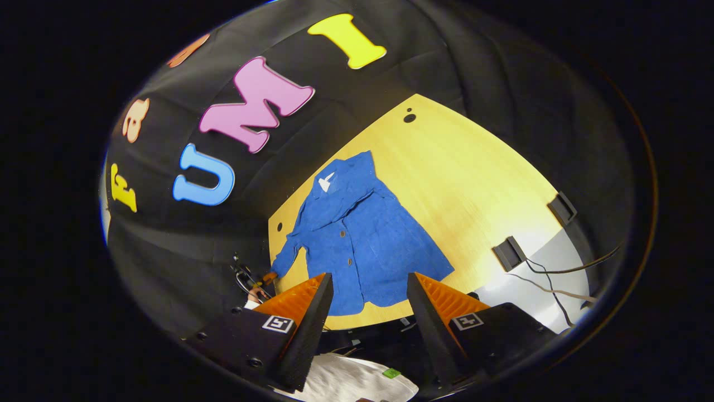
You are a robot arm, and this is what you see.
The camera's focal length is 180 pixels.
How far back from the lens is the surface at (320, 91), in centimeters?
roughly 49.1cm

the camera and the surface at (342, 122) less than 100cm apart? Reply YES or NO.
YES

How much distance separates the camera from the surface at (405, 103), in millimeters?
roughly 661mm

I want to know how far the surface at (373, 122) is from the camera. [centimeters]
roughly 71.9cm

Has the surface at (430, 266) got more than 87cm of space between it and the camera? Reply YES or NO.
NO

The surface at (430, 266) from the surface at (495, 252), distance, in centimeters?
roughly 16.0cm

